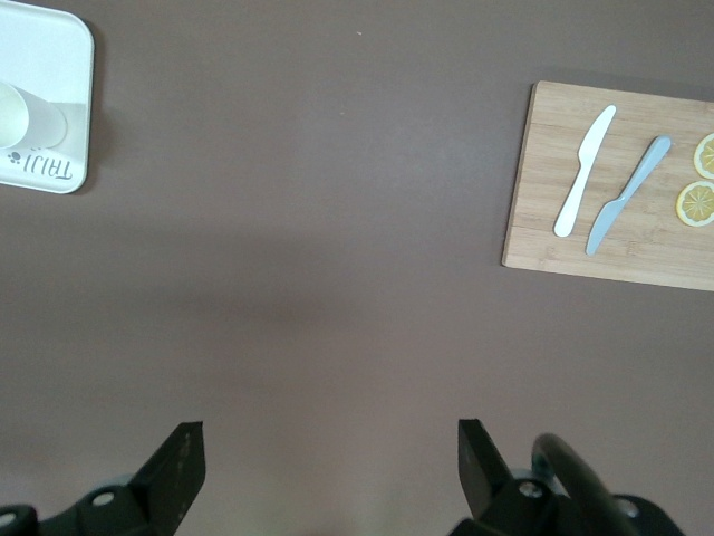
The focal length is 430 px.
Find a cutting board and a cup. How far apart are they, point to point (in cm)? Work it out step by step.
Cutting board: at (648, 246), depth ≈ 58.1 cm
Cup: at (30, 122), depth ≈ 47.8 cm
Difference across the image ≈ 77.2 cm
Depth difference = 58.1 − 47.8 = 10.3 cm
Total distance = √(difference across the image² + depth difference²) = √(77.2² + 10.3²) = 77.9 cm
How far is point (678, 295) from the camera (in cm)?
60.3
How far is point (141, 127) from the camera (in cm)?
55.8
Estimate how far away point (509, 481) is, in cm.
11.0
